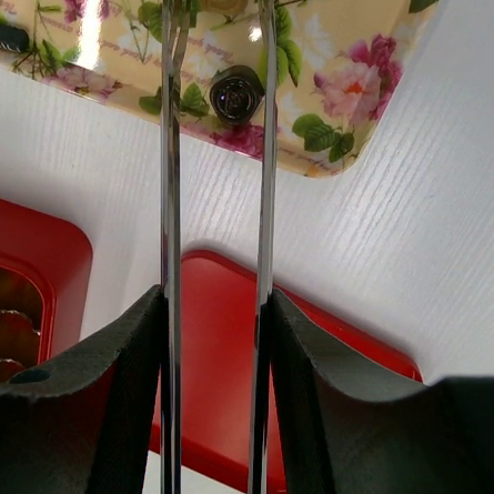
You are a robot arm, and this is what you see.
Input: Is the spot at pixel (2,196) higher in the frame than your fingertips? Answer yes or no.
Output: Yes.
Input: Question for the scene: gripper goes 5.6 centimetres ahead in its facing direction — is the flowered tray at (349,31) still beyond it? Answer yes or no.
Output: yes
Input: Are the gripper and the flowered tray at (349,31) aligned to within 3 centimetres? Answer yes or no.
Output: no
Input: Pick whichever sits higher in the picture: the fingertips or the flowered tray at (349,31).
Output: In the picture, the flowered tray at (349,31) appears higher than the fingertips.
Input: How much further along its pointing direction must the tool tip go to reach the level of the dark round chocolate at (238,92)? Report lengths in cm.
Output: 11.0 centimetres along the approach axis.
